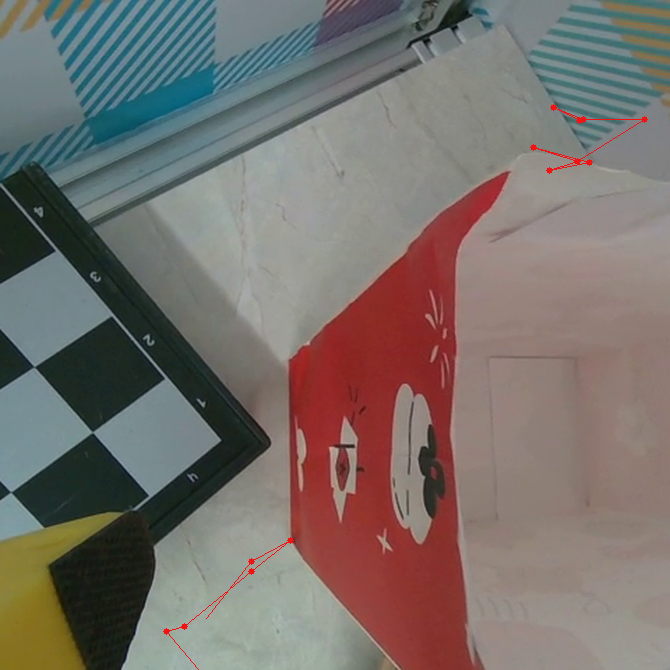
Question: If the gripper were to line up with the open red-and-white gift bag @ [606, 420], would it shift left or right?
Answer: Right.

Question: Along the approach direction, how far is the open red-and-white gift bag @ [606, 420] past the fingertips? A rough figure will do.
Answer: 25 centimeters.

